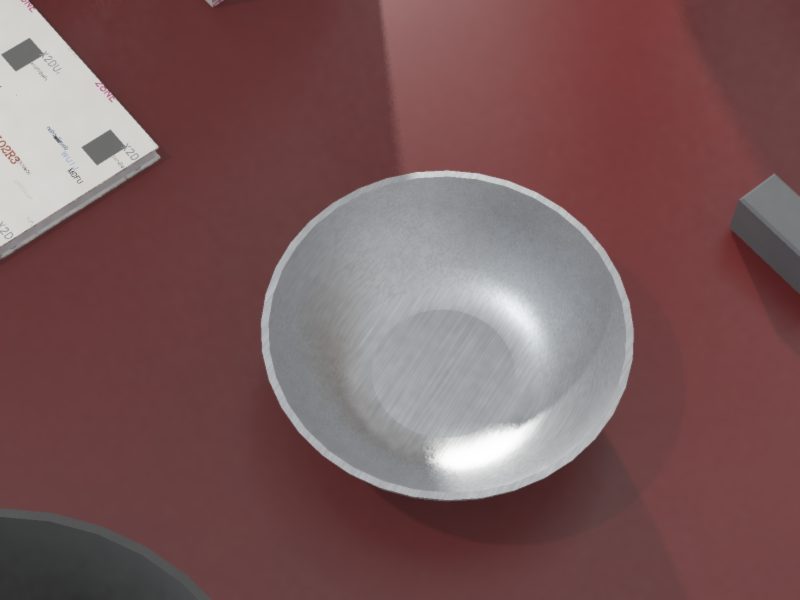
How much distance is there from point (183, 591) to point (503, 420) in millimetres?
191

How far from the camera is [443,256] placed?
0.724m

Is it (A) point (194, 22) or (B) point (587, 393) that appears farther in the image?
(A) point (194, 22)

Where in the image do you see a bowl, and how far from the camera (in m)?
[447, 335], 0.716 m

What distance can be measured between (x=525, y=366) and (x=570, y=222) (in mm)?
64

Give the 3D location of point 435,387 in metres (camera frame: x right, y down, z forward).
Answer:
(0.015, 0.037, 0.704)

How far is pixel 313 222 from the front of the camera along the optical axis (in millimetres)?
694

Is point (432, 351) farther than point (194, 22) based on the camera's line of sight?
No

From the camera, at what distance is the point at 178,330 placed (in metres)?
0.720

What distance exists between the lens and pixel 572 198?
0.756m

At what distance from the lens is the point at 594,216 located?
751mm

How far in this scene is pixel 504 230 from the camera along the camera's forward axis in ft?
2.350

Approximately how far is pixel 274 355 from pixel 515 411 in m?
0.106

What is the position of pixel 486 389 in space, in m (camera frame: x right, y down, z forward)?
(0.036, 0.038, 0.704)

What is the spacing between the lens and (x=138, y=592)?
587 millimetres

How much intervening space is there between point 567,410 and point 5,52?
31.3 centimetres

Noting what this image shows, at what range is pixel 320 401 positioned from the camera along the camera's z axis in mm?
686

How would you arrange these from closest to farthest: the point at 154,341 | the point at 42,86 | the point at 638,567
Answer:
the point at 638,567, the point at 154,341, the point at 42,86
